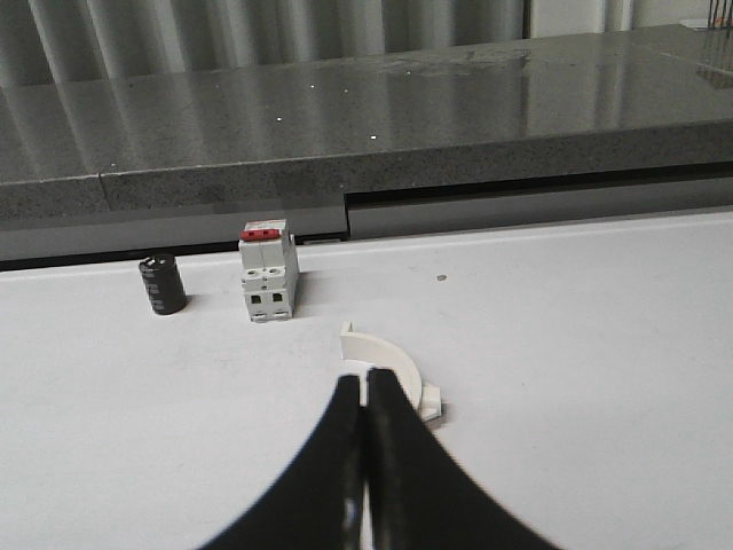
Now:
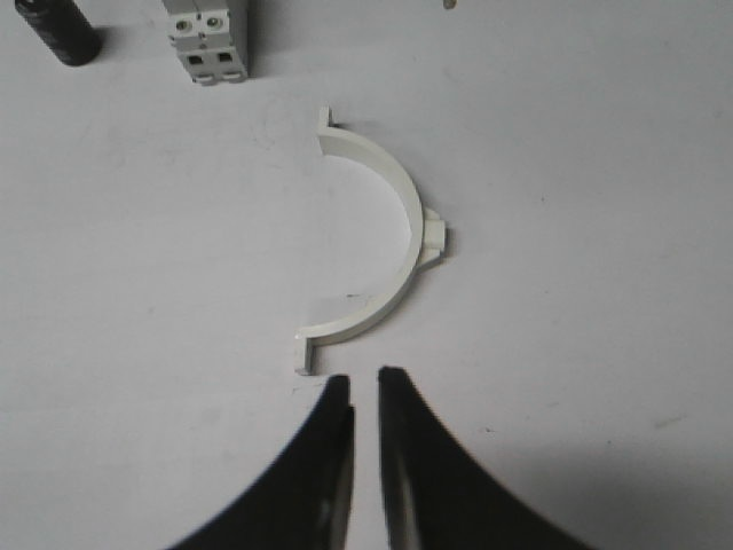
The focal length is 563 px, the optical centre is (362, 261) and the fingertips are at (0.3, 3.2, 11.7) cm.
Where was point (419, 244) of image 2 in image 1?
[418, 402]
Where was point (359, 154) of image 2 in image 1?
[371, 351]
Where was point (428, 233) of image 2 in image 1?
[426, 395]
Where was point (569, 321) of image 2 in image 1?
[558, 468]
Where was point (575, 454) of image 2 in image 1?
out of view
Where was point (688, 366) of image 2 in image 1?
[675, 502]
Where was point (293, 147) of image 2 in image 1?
[320, 355]
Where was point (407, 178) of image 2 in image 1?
[409, 360]
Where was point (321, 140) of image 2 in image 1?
[342, 342]
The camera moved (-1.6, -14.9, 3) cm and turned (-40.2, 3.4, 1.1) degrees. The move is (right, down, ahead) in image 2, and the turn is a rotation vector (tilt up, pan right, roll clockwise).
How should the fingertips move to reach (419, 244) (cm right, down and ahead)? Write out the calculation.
Match in image 1: (418, 402)
Lens distortion: small
Without the rotation = (418, 402) rotated by (40.2, -3.4, -1.1) degrees = (385, -16)
Shift in y = -16 - 244 = -260 px
Pixels from centre = -16 - 261 = -277 px
Depth = (focal length · move down - pixels from centre · move ahead) / shift = (563 · (-14.9) - (-277) · 3) / (-260) = (-8388.7 - (-831)) / (-260) = -7557.7 / (-260) = 29.1 cm
Right of the camera = (x - centre x) · depth / focal length = (419 - 362) · 29.1 / 563 = 2.9 cm
Down from the camera = (y - centre y) · depth / focal length = (244 - 261) · 29.1 / 563 = -0.9 cm
From the fingertips = (right, down, depth) - fingertips = (2.9, -0.9, 29.1) - (0.3, 3.2, 11.7) = (2.6, -4.1, 17.4) cm
Would the fingertips close on that exact spot? no
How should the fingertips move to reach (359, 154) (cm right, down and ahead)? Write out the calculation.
Match in image 1: (371, 351)
Lens distortion: small
Without the rotation = (371, 351) rotated by (40.2, -3.4, -1.1) degrees = (332, -79)
Shift in y = -79 - 154 = -233 px
Pixels from centre = -79 - 261 = -340 px
Depth = (focal length · move down - pixels from centre · move ahead) / shift = (563 · (-14.9) - (-340) · 3) / (-233) = (-8388.7 - (-1020)) / (-233) = -7368.7 / (-233) = 31.6 cm
Right of the camera = (x - centre x) · depth / focal length = (359 - 362) · 31.6 / 563 = -0.2 cm
Down from the camera = (y - centre y) · depth / focal length = (154 - 261) · 31.6 / 563 = -6.0 cm
From the fingertips = (right, down, depth) - fingertips = (-0.2, -6.0, 31.6) - (0.3, 3.2, 11.7) = (-0.5, -9.2, 19.9) cm
Would the fingertips close on that exact spot? no
